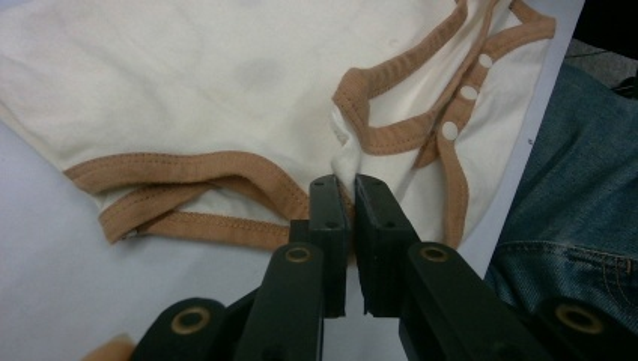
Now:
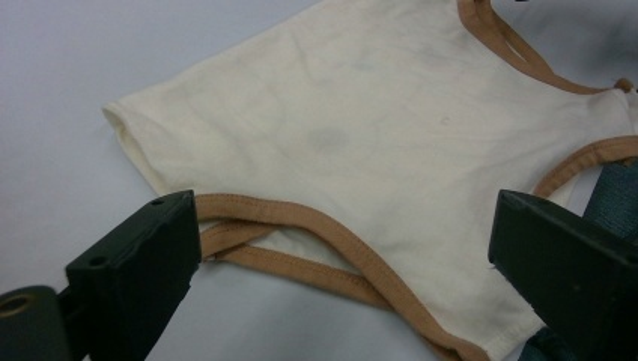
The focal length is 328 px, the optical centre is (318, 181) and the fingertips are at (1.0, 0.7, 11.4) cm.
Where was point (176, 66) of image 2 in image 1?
out of view
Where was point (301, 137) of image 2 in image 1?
[226, 73]
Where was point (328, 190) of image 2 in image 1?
[265, 135]
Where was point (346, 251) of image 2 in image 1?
[286, 200]
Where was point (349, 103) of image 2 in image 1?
[282, 26]
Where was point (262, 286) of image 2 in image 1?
[200, 257]
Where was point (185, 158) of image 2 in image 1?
[71, 111]
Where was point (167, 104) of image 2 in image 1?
[33, 34]
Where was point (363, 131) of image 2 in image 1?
[301, 61]
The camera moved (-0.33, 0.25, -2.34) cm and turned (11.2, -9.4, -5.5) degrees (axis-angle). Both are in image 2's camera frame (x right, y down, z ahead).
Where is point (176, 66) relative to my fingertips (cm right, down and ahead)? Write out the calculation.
Match in image 1: out of view, so can't triangulate
Depth ≈ 22.1 cm
Right of the camera = (x − centre x) × depth / focal length = (176 − 318) × 22.1 / 328 = -9.6 cm
Down from the camera = (y − centre y) × depth / focal length = (66 − 181) × 22.1 / 328 = -7.7 cm
Offset = (right, down, depth) − fingertips = (-9.6, -7.7, 22.1) − (1.0, 0.7, 11.4) = (-10.6, -8.4, 10.7) cm
Between the fingers? no
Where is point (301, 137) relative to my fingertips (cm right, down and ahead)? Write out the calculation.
Match in image 1: (226, 73)
Lens distortion: small
Corrected for the turn = (226, 73) rotated by (-11.2, 9.4, 5.5) degrees = (292, 138)
Disparity in x = 292 − 301 = -9 px, too small to triangulate
Depth ≈ 19.3 cm
Right of the camera = (x − centre x) × depth / focal length = (301 − 318) × 19.3 / 328 = -1.0 cm
Down from the camera = (y − centre y) × depth / focal length = (137 − 181) × 19.3 / 328 = -2.6 cm
Offset = (right, down, depth) − fingertips = (-1.0, -2.6, 19.3) − (1.0, 0.7, 11.4) = (-2.0, -3.3, 7.9) cm
Between the fingers? no
